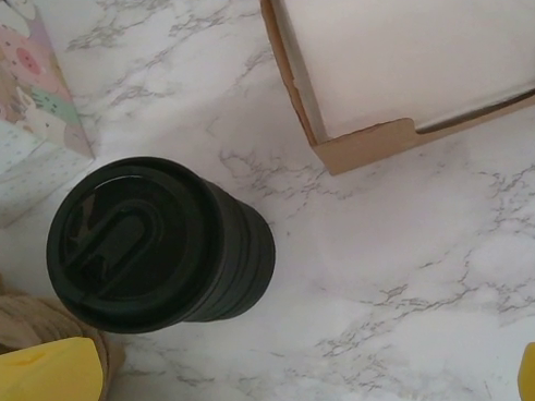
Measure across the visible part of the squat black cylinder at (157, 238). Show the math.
Actual size ~ 8.6 cm
Endpoints: (144, 157), (172, 325)
Size in the image = sqrt((172 - 144)**2 + (325 - 157)**2) = 170 px
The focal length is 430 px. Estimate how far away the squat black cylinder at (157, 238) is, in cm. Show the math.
Depth = focal length * actual size / size in the image = 430 * 8.6 / 170 = 21.8 cm
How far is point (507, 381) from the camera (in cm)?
24.9
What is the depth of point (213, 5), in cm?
37.7
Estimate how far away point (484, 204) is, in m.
0.275
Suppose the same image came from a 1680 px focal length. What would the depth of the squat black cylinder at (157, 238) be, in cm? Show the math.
Depth = focal length * actual size / size in the image = 1680 * 8.6 / 170 = 85.0 cm
